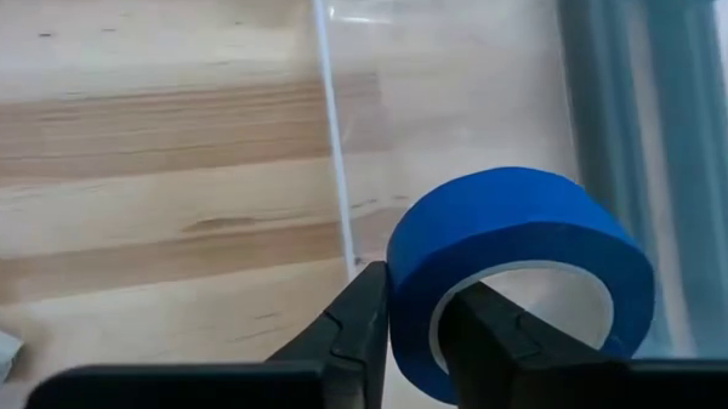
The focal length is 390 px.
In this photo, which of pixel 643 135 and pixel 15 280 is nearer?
pixel 15 280

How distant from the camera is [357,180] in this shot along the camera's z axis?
178 mm

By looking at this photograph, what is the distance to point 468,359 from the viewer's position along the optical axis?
0.254 feet

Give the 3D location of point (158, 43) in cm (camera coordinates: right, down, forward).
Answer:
(-8.5, -6.6, 16.5)

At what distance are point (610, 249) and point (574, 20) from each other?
16.8cm

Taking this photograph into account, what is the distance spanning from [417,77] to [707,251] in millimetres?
181

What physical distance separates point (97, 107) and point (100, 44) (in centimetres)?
2.6

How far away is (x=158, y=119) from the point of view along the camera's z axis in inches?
6.43

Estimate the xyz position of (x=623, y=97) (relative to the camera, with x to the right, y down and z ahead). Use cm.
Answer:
(13.4, -5.5, 19.8)

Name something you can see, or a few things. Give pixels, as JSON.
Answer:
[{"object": "blue tape roll", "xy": [516, 270]}]

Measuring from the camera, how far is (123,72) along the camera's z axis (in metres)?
0.162

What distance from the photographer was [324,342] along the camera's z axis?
0.207ft

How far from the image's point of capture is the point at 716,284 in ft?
0.655

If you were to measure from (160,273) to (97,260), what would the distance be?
0.078 ft

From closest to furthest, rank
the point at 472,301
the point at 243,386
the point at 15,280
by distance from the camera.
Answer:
the point at 243,386, the point at 472,301, the point at 15,280

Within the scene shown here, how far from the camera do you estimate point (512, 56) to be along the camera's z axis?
0.195 metres

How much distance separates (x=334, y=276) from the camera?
0.572 ft

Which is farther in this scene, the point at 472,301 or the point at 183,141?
the point at 183,141
